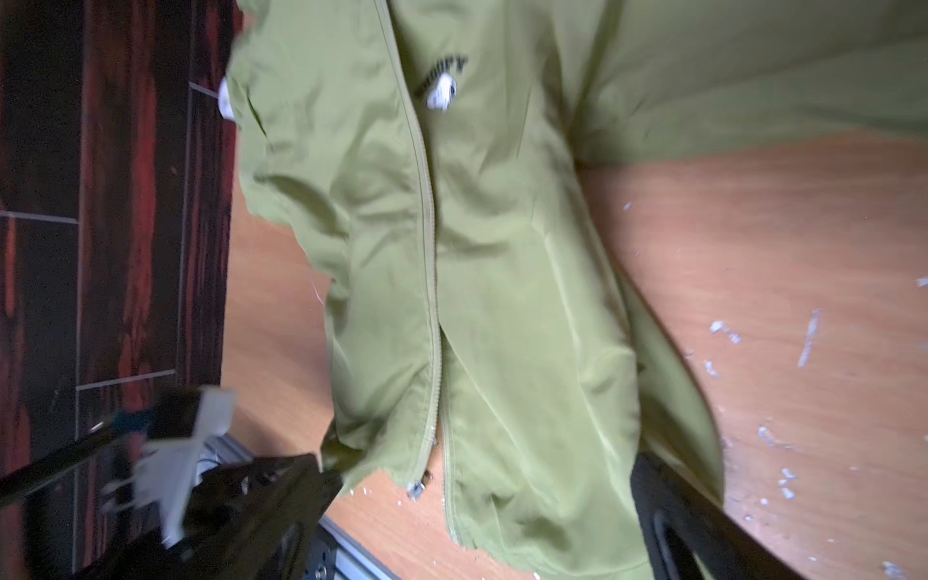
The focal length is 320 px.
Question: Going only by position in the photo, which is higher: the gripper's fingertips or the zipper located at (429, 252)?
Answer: the zipper located at (429, 252)

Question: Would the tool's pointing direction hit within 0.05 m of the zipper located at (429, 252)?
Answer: yes

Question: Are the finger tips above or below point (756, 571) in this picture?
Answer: above

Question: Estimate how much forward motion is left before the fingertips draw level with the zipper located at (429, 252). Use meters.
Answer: 0.192

